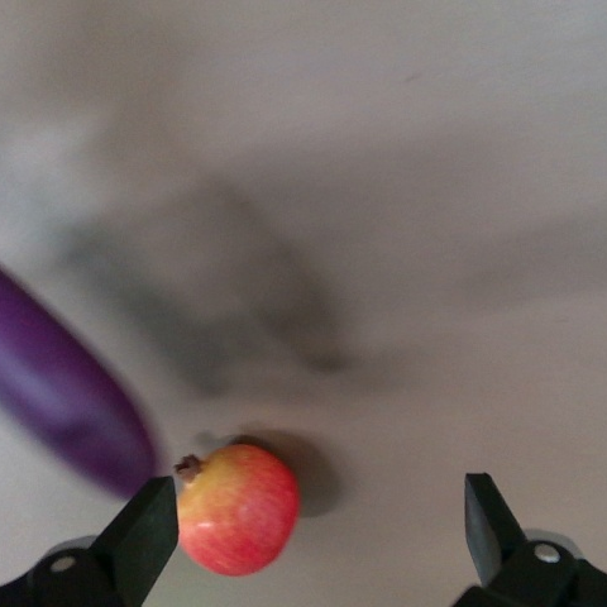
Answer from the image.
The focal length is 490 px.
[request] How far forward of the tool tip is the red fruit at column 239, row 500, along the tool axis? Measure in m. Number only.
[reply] 0.106
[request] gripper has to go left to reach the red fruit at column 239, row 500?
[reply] Yes
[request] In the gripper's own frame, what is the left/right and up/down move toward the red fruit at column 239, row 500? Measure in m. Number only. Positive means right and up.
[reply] [-0.053, -0.063]
